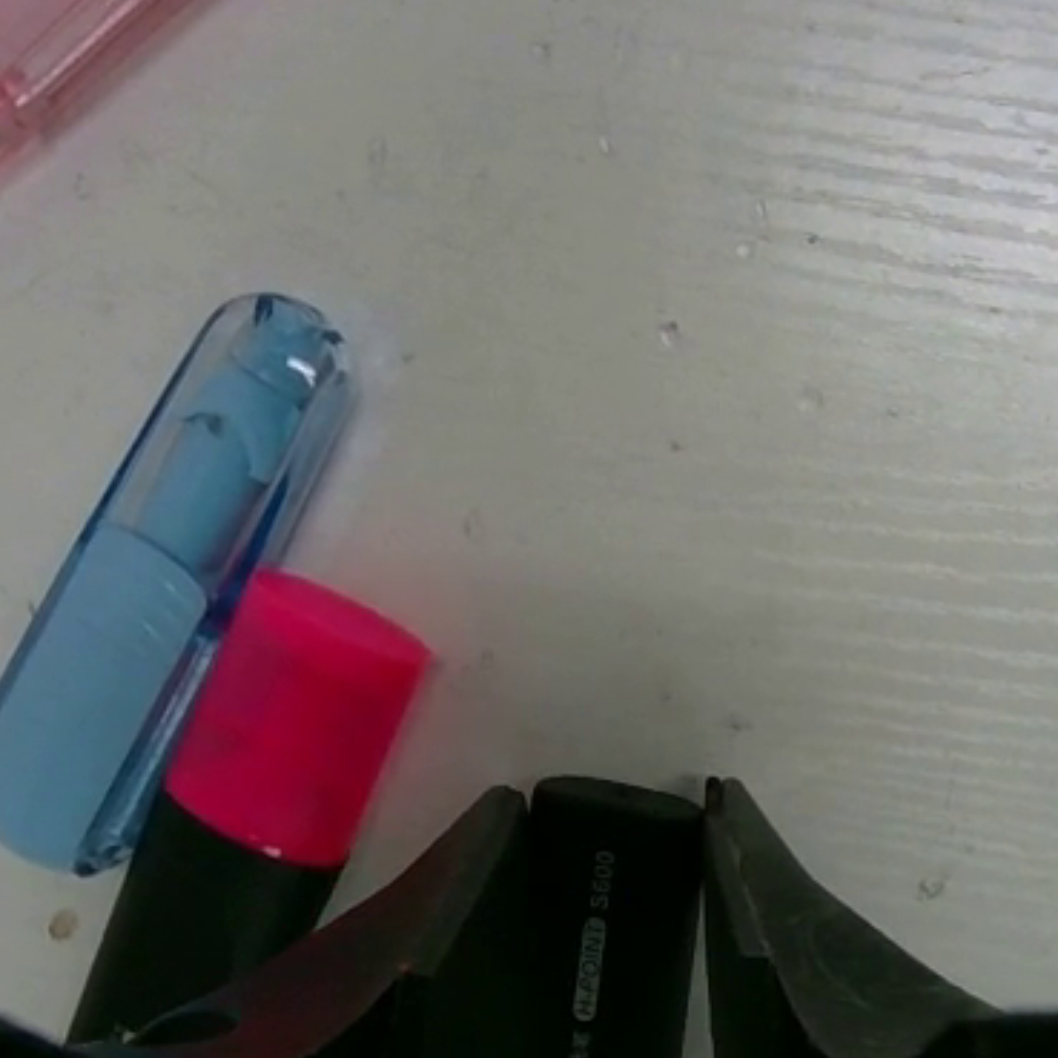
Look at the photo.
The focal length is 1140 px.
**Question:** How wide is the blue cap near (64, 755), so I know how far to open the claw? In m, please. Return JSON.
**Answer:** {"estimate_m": 0.022}

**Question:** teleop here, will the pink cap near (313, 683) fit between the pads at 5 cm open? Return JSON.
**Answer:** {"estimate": true}

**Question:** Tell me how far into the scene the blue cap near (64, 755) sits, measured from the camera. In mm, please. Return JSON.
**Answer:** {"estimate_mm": 155}

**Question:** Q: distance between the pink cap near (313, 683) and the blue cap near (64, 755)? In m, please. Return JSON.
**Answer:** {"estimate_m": 0.039}

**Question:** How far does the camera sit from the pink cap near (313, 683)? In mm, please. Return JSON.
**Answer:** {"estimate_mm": 147}

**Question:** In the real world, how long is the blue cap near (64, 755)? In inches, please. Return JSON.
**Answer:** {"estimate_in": 3.4}

